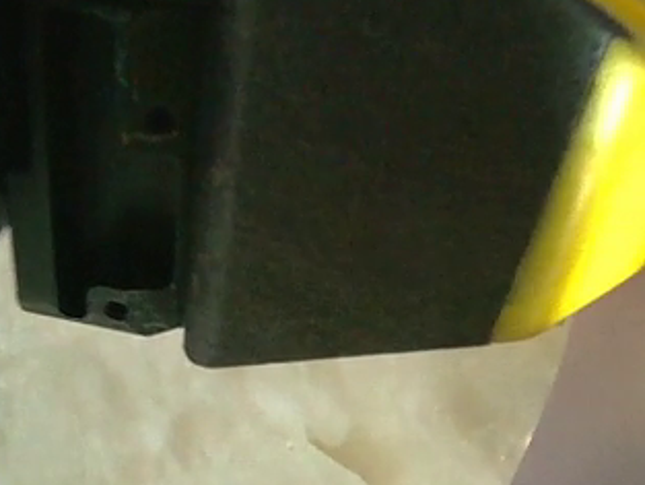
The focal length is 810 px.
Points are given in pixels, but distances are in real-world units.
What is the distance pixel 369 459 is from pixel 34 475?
159 millimetres

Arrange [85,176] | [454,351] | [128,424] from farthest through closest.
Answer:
[128,424]
[454,351]
[85,176]

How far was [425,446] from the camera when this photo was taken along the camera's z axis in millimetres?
142

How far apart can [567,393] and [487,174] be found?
0.059 meters

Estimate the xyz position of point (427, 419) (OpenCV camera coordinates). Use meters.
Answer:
(0.019, 0.031, 0.141)

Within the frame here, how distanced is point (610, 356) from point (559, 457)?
19 mm

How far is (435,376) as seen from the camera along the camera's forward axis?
0.457 feet

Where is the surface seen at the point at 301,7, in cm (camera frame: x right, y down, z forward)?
(-0.2, -1.9, 6.7)

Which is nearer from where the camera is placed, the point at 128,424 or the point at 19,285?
the point at 19,285

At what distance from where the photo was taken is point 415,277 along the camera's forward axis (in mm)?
82

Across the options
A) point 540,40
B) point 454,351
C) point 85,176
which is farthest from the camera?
point 454,351

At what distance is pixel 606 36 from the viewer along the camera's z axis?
0.066 metres

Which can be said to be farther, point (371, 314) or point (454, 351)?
point (454, 351)

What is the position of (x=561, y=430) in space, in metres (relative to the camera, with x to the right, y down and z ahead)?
(0.037, 0.029, 0.121)

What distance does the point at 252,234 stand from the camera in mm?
81

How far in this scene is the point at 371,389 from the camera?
151mm

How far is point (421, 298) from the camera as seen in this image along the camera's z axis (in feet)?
0.275

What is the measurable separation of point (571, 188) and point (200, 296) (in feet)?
0.132

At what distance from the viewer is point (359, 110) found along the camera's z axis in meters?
0.072

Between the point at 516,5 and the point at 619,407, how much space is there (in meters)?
0.070

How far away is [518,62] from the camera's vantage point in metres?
0.067

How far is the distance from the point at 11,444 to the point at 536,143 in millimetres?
257

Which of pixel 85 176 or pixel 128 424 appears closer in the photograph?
pixel 85 176
